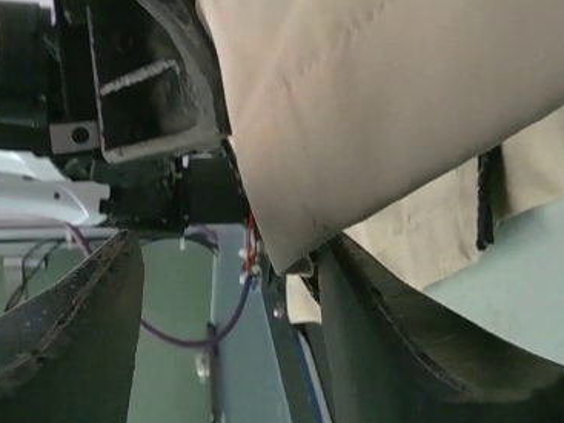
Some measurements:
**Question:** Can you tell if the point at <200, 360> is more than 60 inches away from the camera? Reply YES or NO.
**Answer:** NO

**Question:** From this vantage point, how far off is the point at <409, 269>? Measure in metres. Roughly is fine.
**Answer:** about 0.27 metres

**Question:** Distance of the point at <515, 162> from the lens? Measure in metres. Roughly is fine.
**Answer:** about 0.20 metres

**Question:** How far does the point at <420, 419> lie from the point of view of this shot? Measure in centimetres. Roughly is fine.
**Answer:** about 7 centimetres

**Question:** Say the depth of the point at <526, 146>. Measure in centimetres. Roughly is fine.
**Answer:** about 19 centimetres

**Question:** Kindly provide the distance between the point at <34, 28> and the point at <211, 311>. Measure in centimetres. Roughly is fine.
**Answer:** about 81 centimetres

